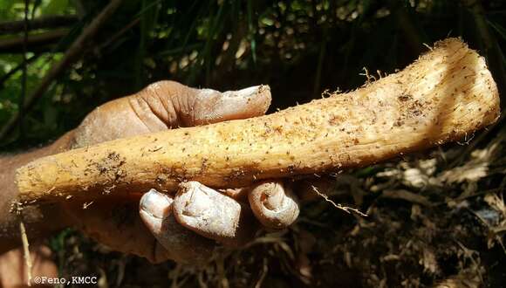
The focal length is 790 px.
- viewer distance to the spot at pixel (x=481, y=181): 55.1 cm.
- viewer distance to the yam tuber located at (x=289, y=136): 44.5 cm.
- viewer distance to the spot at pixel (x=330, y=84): 62.5 cm.
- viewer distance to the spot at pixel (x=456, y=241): 52.7 cm.
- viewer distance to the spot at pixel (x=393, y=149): 43.3 cm.
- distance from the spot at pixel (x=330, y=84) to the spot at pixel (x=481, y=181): 14.3 cm.
